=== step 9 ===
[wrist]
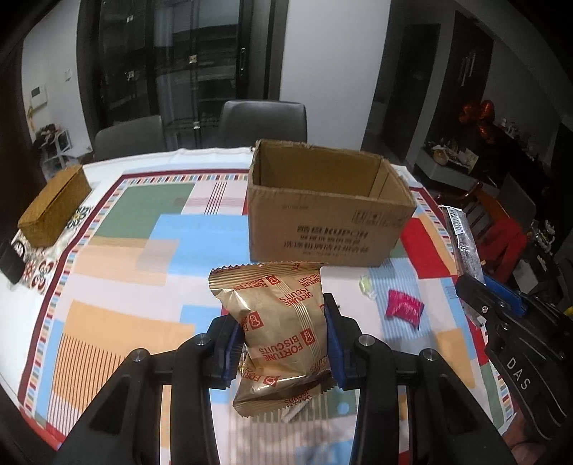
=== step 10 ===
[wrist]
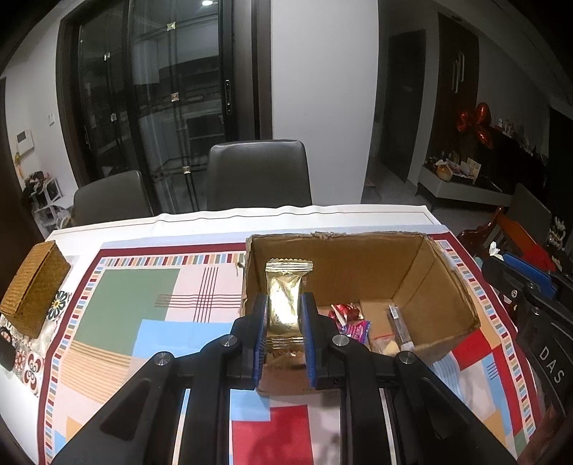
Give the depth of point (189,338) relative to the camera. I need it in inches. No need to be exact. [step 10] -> Somewhere near 12 inches.
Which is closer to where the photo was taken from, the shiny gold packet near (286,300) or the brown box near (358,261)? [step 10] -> The closer one is the shiny gold packet.
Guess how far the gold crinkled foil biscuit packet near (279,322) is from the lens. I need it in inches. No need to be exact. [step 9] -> That's 4 inches.
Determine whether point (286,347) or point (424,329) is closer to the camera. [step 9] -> Point (286,347) is nearer the lens.
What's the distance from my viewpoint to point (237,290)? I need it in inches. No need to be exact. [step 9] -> It's roughly 4 inches from the lens.
